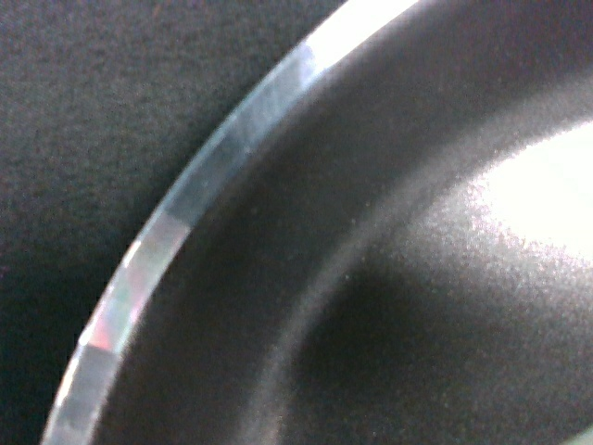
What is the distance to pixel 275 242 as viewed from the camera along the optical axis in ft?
0.303

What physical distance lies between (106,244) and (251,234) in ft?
0.134

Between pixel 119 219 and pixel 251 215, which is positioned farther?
pixel 119 219

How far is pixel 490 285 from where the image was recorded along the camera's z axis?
0.109m

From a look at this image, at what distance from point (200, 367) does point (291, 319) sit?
2.1 centimetres

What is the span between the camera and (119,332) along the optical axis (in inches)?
2.95

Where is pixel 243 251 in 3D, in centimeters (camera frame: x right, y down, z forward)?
(-0.8, 0.4, 8.7)

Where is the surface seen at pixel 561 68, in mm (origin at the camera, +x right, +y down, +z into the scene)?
(46, -27, 99)

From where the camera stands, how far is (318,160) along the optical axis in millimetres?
86

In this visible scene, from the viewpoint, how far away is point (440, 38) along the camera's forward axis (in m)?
0.082

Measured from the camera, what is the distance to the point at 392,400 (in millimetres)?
110

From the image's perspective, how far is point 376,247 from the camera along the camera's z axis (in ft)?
0.354

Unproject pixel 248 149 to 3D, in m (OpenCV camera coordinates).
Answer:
(-0.006, -0.010, 0.073)

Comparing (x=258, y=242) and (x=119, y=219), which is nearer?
(x=258, y=242)

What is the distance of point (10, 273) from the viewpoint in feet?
0.368

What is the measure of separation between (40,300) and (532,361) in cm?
9.6

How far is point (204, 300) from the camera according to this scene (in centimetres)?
8.4

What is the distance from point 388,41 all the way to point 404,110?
0.69 inches

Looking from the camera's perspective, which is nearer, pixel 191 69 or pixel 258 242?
pixel 258 242

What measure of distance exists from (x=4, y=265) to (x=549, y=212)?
106 mm

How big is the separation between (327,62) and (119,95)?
5.5 cm
